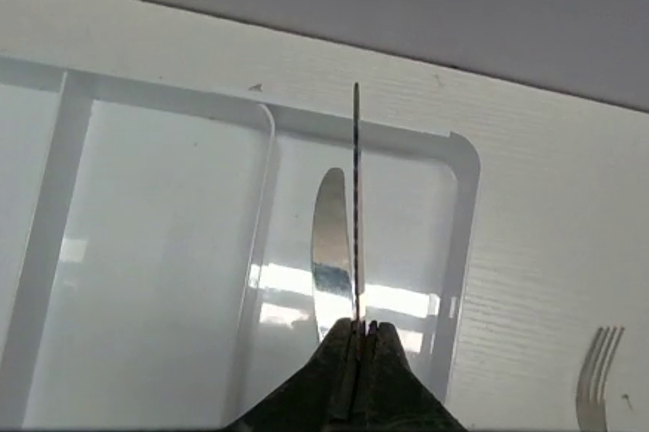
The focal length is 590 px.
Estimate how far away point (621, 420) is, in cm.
32.1
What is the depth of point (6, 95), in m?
0.30
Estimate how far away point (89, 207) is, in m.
0.30
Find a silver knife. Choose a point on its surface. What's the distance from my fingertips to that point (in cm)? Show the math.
Where the fingertips would meet: pixel (367, 334), depth ≈ 14.9 cm
Silver knife: pixel (331, 247), depth ≈ 31.1 cm
Ahead = object depth − fingertip depth = 31.1 − 14.9 = 16.2 cm
Right of the fingertips ≈ -2.5 cm
Down from the fingertips ≈ -2.8 cm
Straight-line distance = √(ahead² + right² + down²) = √(16.2² + (-2.5)² + (-2.8)²) = 16.6 cm
